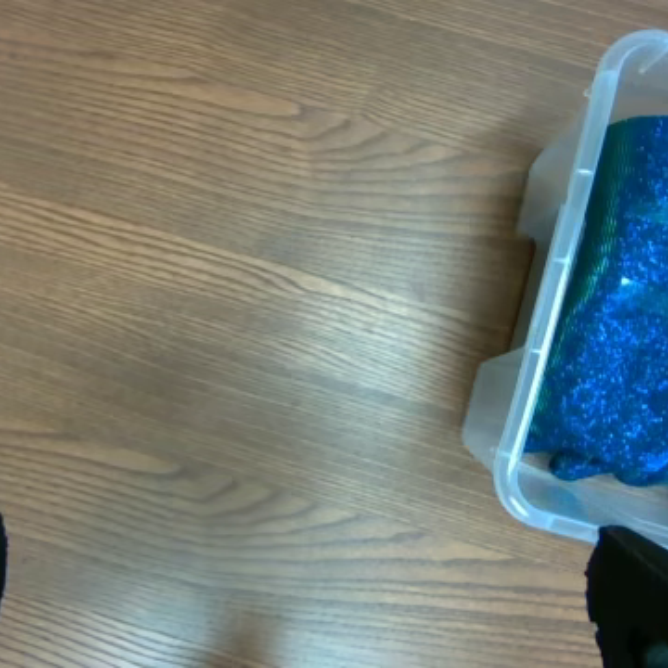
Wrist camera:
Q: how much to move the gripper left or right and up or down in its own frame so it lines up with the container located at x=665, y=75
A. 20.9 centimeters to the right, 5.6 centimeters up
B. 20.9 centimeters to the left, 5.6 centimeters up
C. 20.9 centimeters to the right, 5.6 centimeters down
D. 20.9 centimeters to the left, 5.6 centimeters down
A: A.
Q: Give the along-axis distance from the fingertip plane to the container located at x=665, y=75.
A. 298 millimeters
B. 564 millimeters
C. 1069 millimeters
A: A.
